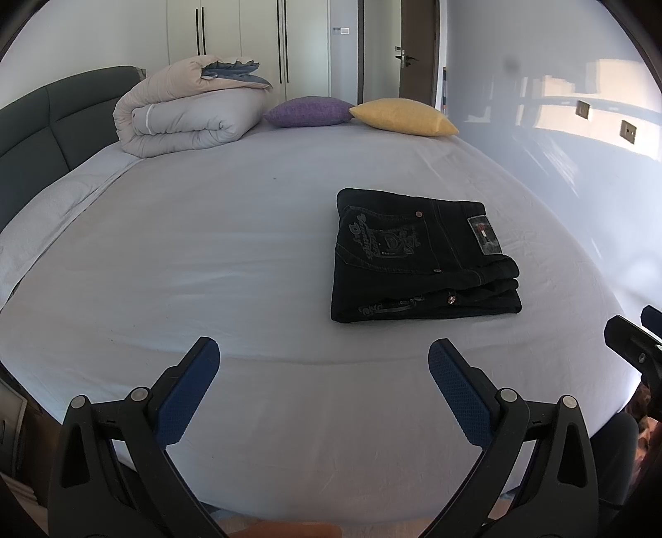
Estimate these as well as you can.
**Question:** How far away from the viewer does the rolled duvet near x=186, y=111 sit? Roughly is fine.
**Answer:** 70 cm

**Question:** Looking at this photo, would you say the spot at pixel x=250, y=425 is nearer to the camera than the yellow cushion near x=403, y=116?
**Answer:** yes

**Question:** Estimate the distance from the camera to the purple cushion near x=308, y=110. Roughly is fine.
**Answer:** 88 cm

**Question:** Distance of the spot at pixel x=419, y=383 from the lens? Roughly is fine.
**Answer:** 21 cm

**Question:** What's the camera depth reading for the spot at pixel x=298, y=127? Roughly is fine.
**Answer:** 92 cm

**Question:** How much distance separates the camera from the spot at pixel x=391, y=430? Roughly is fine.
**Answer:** 18 cm

